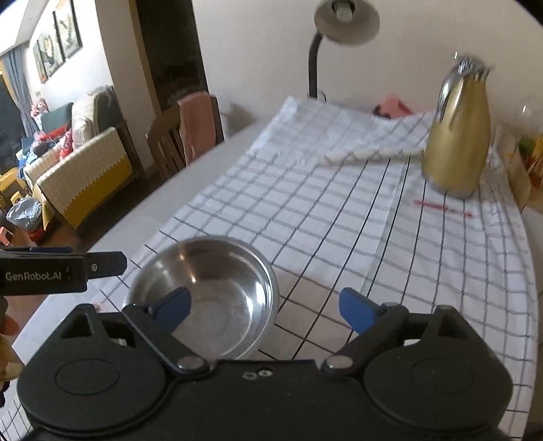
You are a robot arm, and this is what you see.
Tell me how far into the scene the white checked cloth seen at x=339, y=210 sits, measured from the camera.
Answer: around 43.7 centimetres
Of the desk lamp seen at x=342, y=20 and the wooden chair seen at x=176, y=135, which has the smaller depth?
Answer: the desk lamp
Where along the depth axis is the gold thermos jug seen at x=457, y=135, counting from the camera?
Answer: around 35.5 centimetres
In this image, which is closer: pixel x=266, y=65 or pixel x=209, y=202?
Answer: pixel x=209, y=202
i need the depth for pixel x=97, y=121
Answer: around 149.1 centimetres
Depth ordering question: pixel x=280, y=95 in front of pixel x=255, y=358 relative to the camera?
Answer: no
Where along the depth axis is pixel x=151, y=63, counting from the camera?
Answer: around 225.7 centimetres
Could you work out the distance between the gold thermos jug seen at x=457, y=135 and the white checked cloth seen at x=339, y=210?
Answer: around 28.9 centimetres
